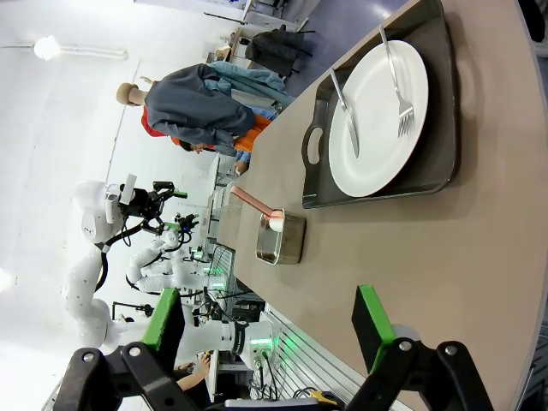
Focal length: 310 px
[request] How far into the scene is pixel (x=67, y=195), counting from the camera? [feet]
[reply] 12.7 feet
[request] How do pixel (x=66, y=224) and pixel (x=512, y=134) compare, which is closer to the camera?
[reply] pixel (x=512, y=134)
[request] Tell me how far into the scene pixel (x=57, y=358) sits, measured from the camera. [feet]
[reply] 12.0 feet
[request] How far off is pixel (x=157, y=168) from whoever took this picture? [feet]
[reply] 14.7 feet
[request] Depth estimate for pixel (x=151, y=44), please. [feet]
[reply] 13.6 feet
